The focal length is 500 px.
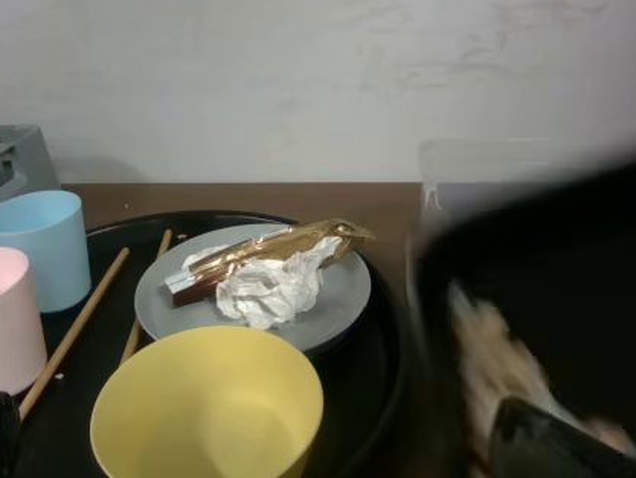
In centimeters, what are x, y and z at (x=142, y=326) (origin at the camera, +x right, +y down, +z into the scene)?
(-12.8, 6.3, 34.7)

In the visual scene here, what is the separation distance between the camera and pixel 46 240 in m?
0.345

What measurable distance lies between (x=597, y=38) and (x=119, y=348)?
1.810ft

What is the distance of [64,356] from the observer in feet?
1.138

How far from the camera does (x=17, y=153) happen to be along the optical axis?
0.492 m

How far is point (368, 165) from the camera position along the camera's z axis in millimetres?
618

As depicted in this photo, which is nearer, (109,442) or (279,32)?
(109,442)

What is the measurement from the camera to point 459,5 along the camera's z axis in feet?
1.750

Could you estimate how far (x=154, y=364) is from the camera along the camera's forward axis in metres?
0.279

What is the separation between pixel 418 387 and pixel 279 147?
366 millimetres

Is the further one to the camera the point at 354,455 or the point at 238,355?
the point at 238,355

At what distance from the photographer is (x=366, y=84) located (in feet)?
1.884

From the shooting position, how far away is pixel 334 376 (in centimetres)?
33.8

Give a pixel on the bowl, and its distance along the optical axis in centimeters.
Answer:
(206, 414), 29.5 centimeters

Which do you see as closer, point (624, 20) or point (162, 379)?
point (162, 379)

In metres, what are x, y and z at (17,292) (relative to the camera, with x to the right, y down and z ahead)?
(-0.184, 0.033, 0.281)

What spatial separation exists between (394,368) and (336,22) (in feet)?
1.264
